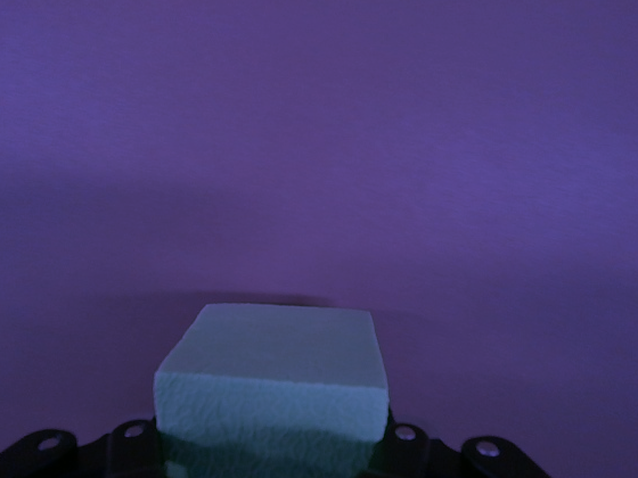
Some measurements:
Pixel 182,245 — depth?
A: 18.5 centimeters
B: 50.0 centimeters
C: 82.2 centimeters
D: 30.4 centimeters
A: 18.5 centimeters
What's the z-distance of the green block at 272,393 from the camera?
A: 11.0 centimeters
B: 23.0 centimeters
A: 11.0 centimeters
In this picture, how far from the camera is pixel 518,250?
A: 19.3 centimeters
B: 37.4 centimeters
A: 19.3 centimeters
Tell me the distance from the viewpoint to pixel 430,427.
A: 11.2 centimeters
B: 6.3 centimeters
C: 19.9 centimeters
C: 19.9 centimeters
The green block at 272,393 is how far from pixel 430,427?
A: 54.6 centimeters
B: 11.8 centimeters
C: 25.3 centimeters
B: 11.8 centimeters
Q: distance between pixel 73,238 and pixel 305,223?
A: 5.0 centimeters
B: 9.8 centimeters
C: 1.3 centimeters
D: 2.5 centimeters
B: 9.8 centimeters
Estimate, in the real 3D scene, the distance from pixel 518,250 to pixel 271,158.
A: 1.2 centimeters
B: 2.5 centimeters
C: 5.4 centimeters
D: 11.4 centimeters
D: 11.4 centimeters
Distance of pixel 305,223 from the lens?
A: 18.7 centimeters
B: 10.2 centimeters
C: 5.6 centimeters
A: 18.7 centimeters
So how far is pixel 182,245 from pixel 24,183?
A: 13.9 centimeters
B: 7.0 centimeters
B: 7.0 centimeters
